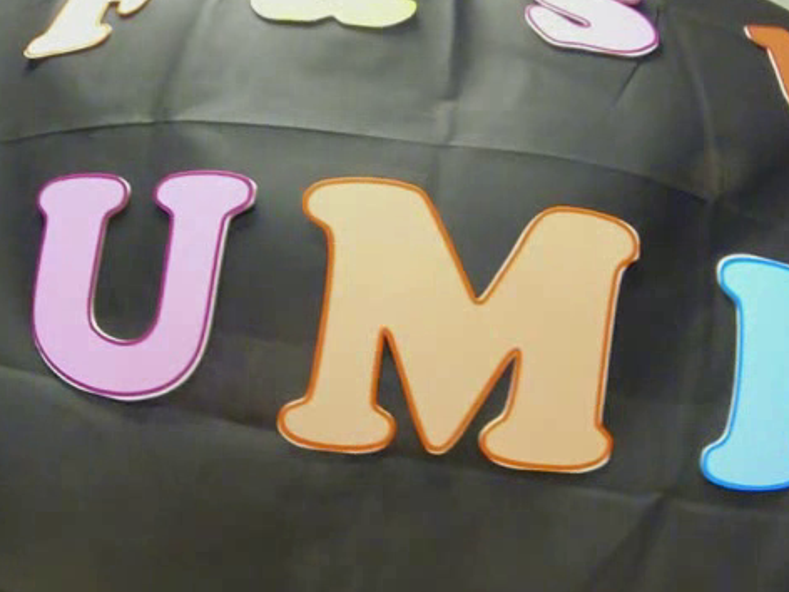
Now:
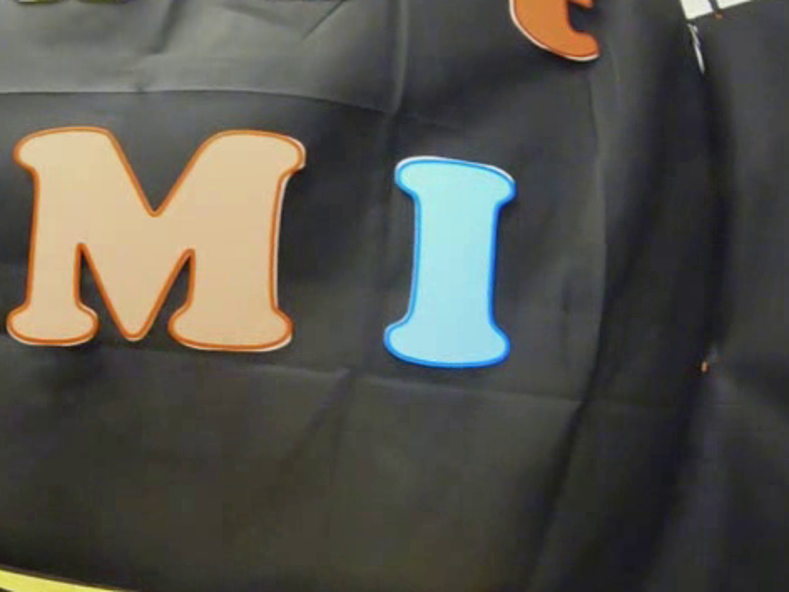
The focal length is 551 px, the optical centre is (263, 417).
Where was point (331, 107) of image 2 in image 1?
[657, 189]
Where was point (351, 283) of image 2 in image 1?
[672, 396]
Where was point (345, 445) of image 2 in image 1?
[647, 580]
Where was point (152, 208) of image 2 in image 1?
[475, 292]
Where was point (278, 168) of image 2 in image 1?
[613, 257]
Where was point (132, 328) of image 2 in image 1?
[437, 439]
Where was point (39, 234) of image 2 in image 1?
[331, 311]
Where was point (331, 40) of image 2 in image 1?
[642, 109]
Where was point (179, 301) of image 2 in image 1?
[496, 410]
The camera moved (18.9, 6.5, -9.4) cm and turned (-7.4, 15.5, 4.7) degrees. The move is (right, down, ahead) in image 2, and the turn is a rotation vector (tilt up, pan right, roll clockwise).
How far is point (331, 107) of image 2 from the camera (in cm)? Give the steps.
Match in image 1: (657, 189)
Lens distortion: too large to triangulate
Estimated depth ≈ 59.7 cm
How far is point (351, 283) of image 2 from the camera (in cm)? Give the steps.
Match in image 1: (672, 396)
Lens distortion: too large to triangulate
Estimated depth ≈ 64.8 cm
